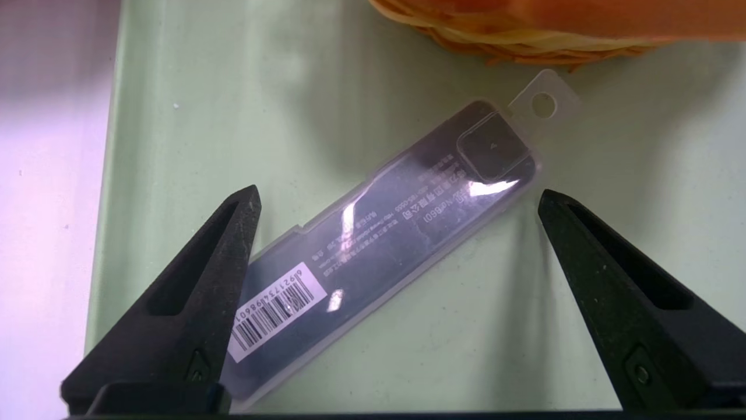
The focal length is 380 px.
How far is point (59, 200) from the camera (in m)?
0.138
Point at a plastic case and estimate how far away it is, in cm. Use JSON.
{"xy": [345, 260], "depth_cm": 11.7}
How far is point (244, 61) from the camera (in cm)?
14.6
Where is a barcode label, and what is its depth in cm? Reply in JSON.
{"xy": [296, 292], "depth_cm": 11.6}
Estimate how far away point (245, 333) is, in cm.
11.4
